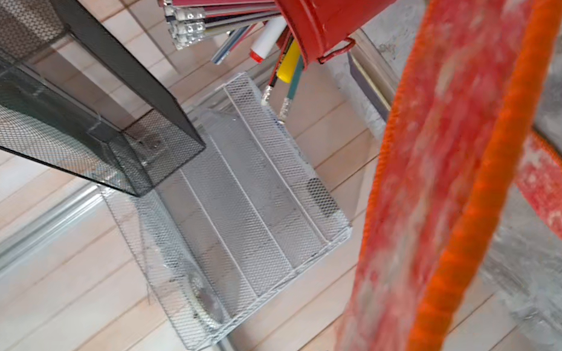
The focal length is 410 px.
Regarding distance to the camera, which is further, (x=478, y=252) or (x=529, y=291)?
(x=529, y=291)

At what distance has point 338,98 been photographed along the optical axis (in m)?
0.816

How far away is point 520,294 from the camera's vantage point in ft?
1.769

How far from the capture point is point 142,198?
71.8cm

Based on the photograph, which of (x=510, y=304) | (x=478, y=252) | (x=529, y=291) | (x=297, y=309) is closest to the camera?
(x=478, y=252)

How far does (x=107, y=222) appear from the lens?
83.3 centimetres

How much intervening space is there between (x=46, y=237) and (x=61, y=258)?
4.5 centimetres

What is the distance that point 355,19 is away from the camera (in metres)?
0.322

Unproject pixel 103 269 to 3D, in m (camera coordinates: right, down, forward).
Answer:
(-0.312, 0.160, 0.820)

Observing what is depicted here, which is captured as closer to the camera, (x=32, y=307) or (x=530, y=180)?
(x=530, y=180)

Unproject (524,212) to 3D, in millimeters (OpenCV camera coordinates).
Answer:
(258, 37, 388)

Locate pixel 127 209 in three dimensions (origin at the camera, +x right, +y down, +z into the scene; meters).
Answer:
(-0.239, 0.052, 0.720)

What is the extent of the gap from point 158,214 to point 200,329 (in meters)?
0.187

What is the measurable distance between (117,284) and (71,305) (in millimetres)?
87

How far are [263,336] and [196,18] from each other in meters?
0.602

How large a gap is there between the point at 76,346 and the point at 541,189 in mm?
804

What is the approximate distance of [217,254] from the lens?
699mm

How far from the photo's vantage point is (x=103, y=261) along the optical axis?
82.2 cm

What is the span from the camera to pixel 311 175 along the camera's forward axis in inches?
27.46

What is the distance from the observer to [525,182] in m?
0.332

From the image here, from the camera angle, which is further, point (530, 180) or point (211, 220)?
point (211, 220)

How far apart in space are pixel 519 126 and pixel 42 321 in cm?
92.5

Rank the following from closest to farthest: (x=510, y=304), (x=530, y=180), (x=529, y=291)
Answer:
(x=530, y=180) < (x=529, y=291) < (x=510, y=304)
